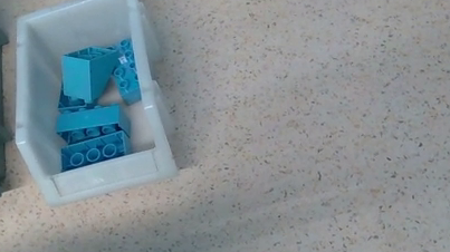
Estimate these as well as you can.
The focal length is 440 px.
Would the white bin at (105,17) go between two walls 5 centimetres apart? Nope
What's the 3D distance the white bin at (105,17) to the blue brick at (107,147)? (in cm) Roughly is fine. Around 13 centimetres.
